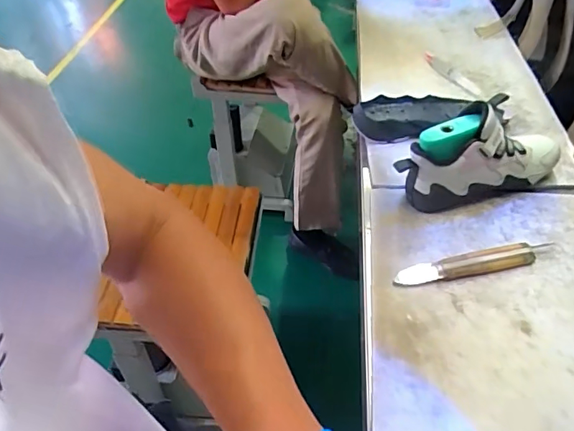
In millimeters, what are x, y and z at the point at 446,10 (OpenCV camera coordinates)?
(371, -478, 1143)

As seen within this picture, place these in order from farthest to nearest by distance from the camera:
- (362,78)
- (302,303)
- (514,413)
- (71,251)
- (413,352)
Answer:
(302,303) → (362,78) → (413,352) → (514,413) → (71,251)

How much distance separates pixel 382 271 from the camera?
0.56 m

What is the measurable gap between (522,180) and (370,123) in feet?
0.77

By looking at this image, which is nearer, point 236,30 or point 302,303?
point 236,30

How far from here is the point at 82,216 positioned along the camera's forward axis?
0.30m

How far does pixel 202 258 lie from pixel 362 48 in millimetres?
819

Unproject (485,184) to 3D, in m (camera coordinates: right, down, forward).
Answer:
(0.253, -0.039, 0.625)

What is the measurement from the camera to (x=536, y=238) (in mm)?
597

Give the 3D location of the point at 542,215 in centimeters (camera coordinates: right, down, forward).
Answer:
(32.7, 0.0, 62.7)

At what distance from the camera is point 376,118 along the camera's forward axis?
0.76 m

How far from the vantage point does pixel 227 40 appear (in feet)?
3.87

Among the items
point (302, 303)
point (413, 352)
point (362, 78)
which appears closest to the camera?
point (413, 352)

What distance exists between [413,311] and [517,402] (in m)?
0.13

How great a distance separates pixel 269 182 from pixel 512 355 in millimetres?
1248

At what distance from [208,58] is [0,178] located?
3.313ft

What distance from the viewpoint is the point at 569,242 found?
1.941 feet

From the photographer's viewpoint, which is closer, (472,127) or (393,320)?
(393,320)

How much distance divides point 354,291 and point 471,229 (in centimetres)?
90.1

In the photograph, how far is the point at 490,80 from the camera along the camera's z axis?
34.13 inches

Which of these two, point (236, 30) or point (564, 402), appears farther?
point (236, 30)

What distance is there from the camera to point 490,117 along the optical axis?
56.9cm

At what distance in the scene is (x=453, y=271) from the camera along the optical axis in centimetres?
55.5
